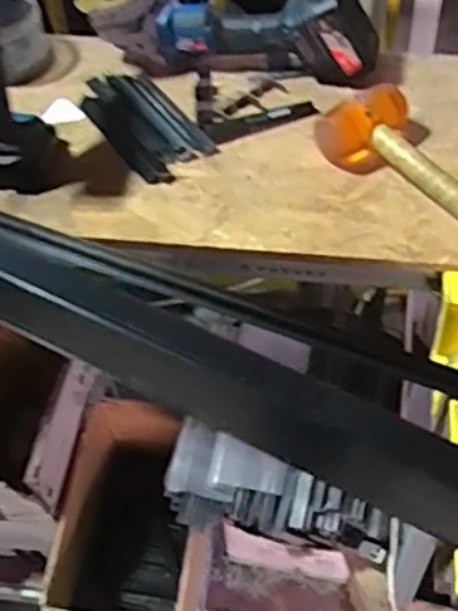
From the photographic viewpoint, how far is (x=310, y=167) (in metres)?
0.851

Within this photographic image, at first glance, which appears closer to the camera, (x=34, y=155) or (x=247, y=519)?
(x=34, y=155)

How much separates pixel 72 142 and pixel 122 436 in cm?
58.3

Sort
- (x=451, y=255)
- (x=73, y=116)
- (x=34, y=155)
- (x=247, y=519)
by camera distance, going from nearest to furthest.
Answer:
1. (x=451, y=255)
2. (x=34, y=155)
3. (x=73, y=116)
4. (x=247, y=519)

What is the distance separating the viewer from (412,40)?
123.4cm

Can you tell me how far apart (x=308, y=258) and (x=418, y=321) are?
0.411 meters

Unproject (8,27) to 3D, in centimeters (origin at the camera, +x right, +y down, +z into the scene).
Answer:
(-27.4, -34.7, 94.4)

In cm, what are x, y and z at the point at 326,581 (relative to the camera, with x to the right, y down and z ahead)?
(17.1, 48.5, 128.1)

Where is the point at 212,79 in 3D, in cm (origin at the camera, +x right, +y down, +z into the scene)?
(-2.1, -29.1, 96.0)

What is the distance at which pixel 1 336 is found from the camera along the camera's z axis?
4.236 feet

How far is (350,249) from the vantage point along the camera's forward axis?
782mm

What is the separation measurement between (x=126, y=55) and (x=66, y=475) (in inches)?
26.07

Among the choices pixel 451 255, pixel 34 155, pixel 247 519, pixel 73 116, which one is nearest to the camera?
pixel 451 255

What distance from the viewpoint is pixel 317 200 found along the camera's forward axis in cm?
82.4

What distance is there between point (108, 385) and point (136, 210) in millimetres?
605

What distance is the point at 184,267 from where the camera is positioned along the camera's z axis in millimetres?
801

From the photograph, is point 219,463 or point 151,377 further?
point 219,463

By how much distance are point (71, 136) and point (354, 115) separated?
34.6cm

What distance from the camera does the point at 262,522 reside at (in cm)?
106.6

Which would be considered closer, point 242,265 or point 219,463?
point 242,265

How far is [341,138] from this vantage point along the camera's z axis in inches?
32.88

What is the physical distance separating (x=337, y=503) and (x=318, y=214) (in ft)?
1.458

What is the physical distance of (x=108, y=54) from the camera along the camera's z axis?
101.8 centimetres
